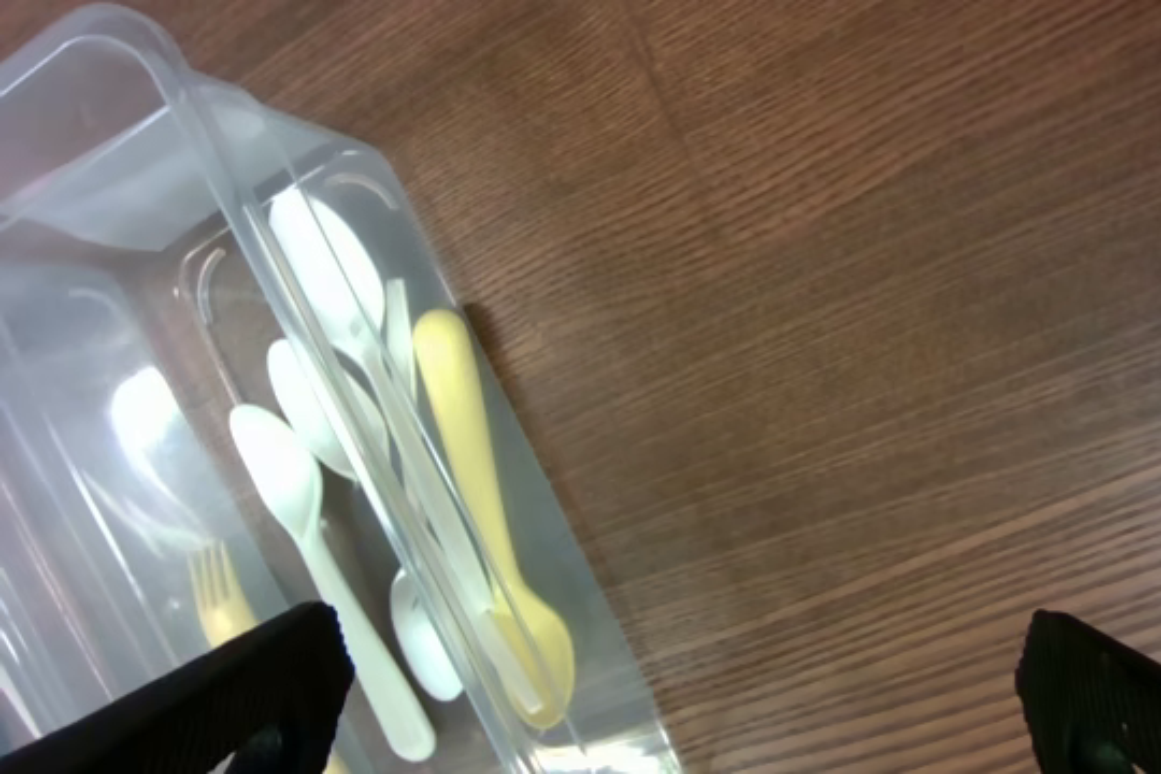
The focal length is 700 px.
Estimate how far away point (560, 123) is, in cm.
24.4
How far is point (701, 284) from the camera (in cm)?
24.2
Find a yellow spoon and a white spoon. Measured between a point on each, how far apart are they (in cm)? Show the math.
Yellow spoon: pixel (446, 357), depth ≈ 24.8 cm
White spoon: pixel (284, 471), depth ≈ 26.8 cm
Gap in the image plane ≈ 8.2 cm
Depth gap = 26.8 − 24.8 = 2.0 cm
Straight-line distance = √(gap in the image plane² + depth gap²) = √(8.2² + 2.0²) = 8.4 cm
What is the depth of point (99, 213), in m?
0.23
